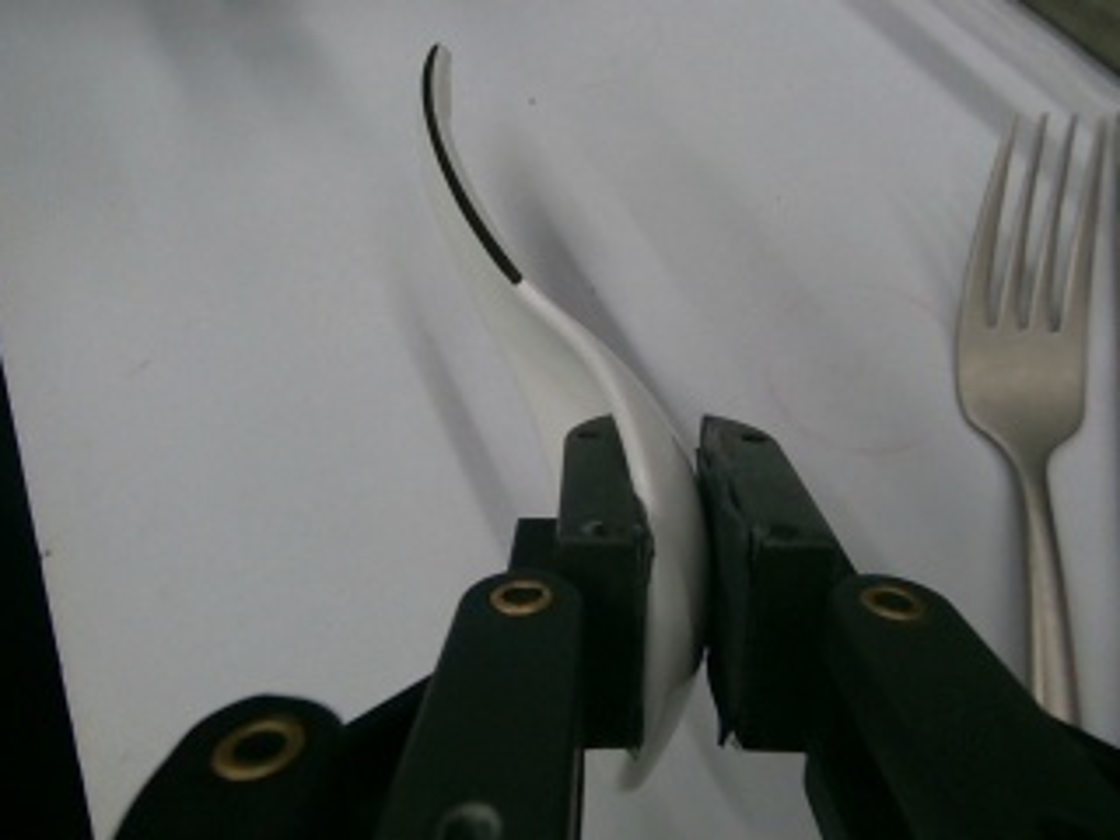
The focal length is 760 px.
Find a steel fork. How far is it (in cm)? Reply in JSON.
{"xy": [1023, 320], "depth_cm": 15.3}
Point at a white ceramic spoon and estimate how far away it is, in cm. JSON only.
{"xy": [533, 323], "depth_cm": 11.8}
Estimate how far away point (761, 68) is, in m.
0.194
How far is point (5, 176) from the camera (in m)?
0.217
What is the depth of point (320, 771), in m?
0.052
